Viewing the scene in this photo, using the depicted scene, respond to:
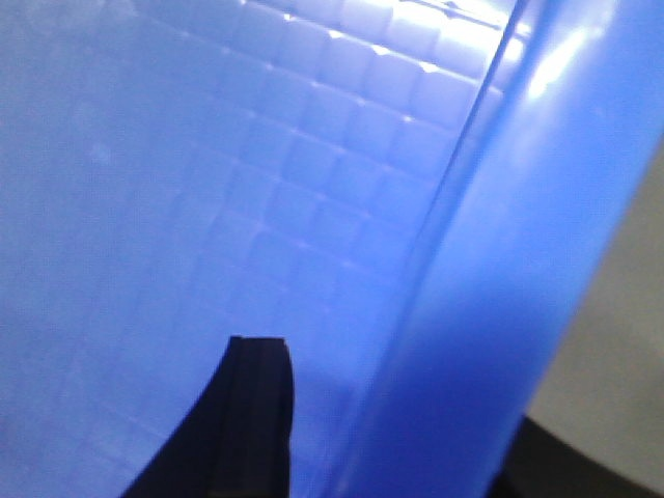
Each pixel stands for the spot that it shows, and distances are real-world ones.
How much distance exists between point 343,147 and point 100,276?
0.132 metres

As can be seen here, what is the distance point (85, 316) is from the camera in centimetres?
24.9

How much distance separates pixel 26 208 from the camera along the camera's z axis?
0.251 metres

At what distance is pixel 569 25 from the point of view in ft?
0.249

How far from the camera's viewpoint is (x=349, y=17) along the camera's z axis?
0.223 metres

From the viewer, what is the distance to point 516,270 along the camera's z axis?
78mm

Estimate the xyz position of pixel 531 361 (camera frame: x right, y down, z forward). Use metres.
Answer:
(0.030, 0.020, 0.078)

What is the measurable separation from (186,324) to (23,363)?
0.290 ft

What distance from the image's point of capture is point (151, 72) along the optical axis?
0.779ft

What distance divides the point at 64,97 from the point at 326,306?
158 millimetres

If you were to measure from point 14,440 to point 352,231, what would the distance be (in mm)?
202

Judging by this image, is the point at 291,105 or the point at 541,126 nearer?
the point at 541,126

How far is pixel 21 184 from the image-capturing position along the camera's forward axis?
9.86 inches

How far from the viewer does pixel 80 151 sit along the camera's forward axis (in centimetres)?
24.4

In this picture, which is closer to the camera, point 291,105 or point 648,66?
point 648,66

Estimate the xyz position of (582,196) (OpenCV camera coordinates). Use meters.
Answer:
(0.038, -0.005, 0.078)

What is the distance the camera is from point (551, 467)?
2.73 inches

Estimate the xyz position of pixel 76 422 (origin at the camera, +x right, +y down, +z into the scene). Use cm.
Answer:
(-12.6, 9.4, 25.4)

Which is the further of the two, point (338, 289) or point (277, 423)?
point (338, 289)

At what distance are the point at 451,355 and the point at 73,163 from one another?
0.736ft

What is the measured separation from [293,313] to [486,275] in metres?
0.166
